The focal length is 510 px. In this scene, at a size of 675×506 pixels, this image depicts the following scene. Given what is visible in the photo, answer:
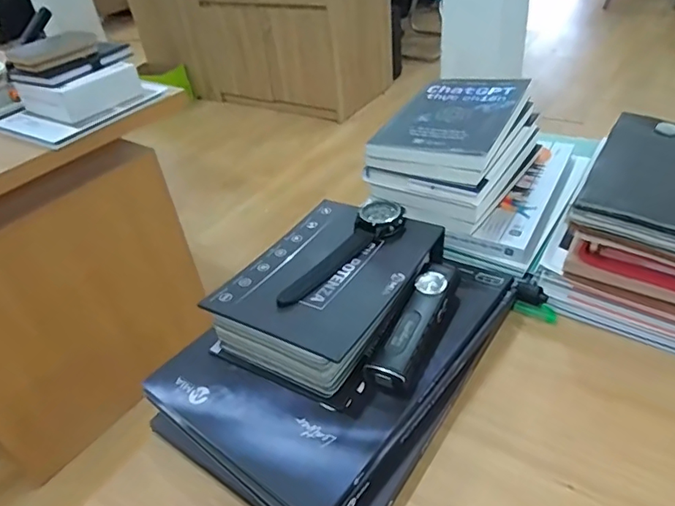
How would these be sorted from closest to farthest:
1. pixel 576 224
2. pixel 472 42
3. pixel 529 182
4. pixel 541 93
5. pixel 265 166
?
pixel 576 224 → pixel 529 182 → pixel 472 42 → pixel 265 166 → pixel 541 93

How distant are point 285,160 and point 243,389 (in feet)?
6.685

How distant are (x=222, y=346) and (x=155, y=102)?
32.31 inches

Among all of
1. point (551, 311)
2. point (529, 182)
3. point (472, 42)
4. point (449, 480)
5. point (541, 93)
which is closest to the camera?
point (449, 480)

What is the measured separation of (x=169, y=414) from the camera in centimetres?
42.3

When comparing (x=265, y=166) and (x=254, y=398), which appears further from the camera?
(x=265, y=166)

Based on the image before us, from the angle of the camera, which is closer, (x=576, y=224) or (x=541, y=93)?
(x=576, y=224)

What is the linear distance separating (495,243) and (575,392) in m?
0.165

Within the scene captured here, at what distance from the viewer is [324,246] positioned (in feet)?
1.628

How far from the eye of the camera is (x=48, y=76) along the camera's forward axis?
1.024 metres

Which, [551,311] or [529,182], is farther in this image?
[529,182]

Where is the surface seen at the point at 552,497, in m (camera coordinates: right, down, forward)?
(0.157, 0.179, 0.373)

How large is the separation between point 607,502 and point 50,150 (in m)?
1.025

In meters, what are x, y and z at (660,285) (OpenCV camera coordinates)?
(0.288, 0.029, 0.455)

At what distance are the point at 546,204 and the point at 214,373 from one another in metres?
0.403

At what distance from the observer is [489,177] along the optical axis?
0.527 meters

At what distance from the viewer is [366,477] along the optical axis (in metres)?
0.361

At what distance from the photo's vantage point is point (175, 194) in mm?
2282

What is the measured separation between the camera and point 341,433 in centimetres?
38.4

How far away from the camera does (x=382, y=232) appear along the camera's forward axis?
0.493m

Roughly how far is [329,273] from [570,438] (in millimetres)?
240

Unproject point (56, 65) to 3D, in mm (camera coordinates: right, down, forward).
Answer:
(-571, -381, 1022)

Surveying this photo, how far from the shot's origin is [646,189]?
470mm
